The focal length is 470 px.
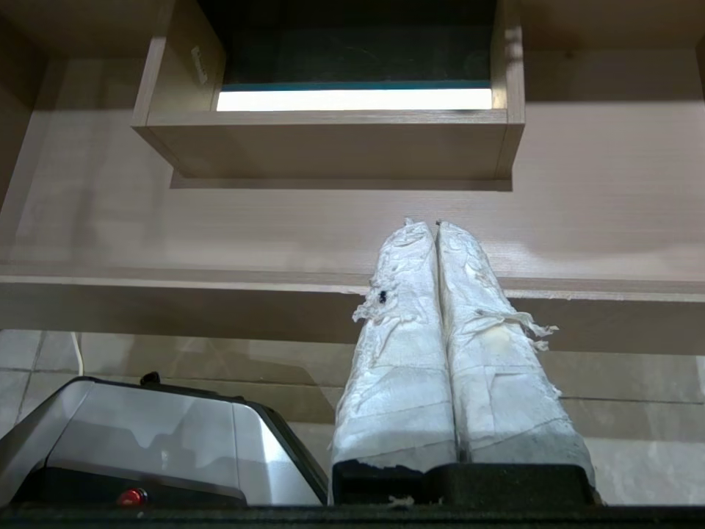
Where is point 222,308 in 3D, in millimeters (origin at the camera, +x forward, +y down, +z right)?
(396, 36, -105)

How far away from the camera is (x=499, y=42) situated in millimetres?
527

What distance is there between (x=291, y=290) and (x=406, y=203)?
0.884 feet

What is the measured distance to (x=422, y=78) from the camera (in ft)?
2.16

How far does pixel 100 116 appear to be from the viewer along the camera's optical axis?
67.4 cm

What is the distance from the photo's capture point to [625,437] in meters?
0.65

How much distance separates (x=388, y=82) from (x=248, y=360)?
0.48 meters

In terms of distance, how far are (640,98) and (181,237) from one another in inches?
23.38

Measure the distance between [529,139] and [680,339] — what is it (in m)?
0.30

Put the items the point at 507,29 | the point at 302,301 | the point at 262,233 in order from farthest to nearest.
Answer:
the point at 262,233
the point at 507,29
the point at 302,301

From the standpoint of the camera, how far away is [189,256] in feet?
1.93

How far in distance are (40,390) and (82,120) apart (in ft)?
1.52

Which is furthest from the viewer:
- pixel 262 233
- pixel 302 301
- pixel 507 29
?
pixel 262 233

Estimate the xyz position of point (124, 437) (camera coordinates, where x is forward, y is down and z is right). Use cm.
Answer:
(53.9, 19.0, -24.9)

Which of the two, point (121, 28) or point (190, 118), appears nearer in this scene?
point (190, 118)

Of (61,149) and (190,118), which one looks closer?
(190,118)

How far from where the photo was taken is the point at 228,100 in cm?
69.3

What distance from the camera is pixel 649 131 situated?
541mm

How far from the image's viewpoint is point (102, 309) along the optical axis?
43.1cm

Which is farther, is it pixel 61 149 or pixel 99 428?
pixel 61 149

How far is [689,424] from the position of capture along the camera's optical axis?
2.104 feet

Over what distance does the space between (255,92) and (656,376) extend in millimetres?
726

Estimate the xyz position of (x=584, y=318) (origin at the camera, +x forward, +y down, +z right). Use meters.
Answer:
(0.319, 0.038, 0.163)
